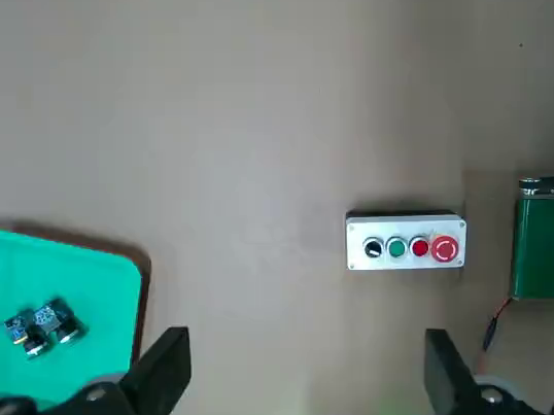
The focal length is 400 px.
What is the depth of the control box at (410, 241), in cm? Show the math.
Physical span ≈ 17.1 cm
Endpoints: (346, 243), (465, 240)
Apparent span = √((465 − 346)² + (243 − 240)²) = 119 px
Distance from the camera = focal length × physical span / apparent span = 400 × 17.1 / 119 = 57.5 cm
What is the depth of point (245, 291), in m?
0.662
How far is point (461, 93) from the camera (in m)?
0.592
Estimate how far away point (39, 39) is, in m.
0.576
